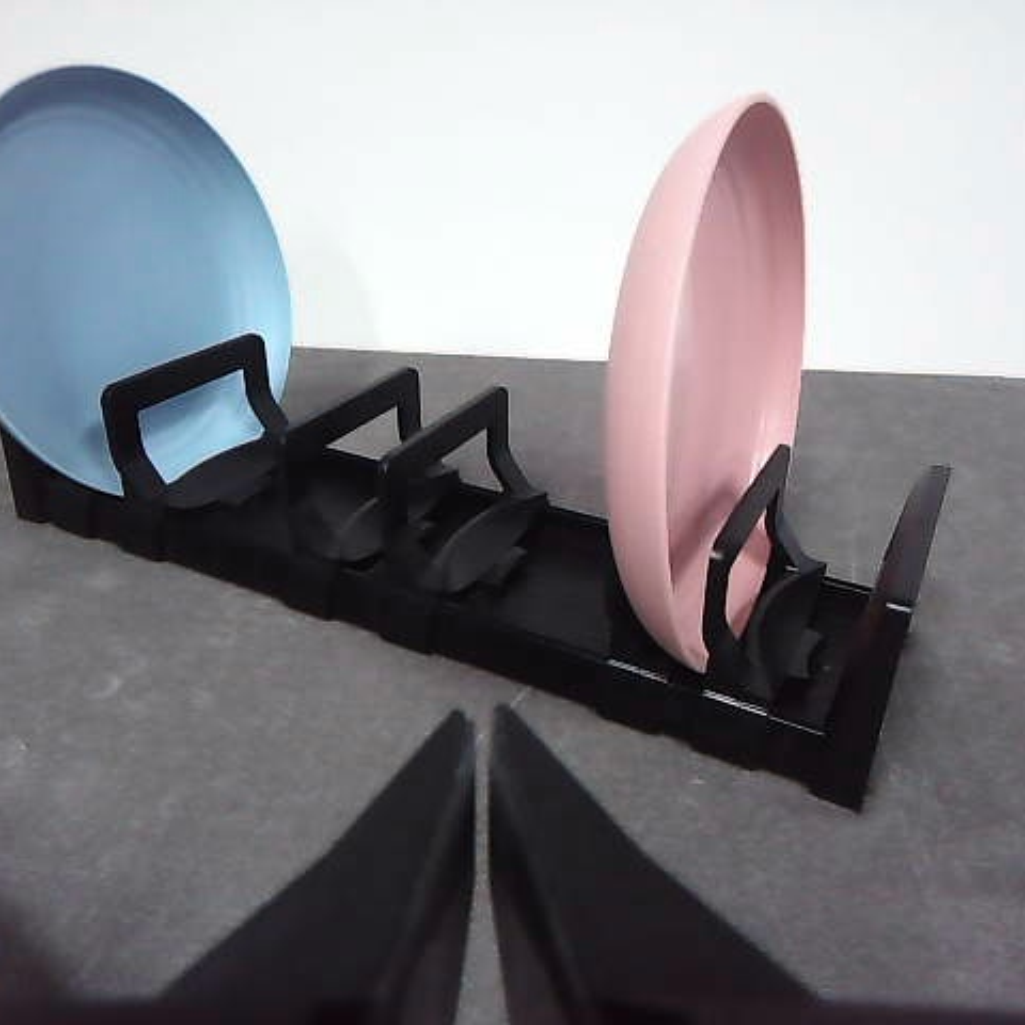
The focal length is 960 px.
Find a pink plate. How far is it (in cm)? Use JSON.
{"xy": [703, 374], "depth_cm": 38.6}
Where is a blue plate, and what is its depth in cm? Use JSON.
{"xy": [109, 246], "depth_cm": 47.7}
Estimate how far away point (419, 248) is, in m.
0.703
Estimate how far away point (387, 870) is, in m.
0.084
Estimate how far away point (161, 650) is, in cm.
38.5
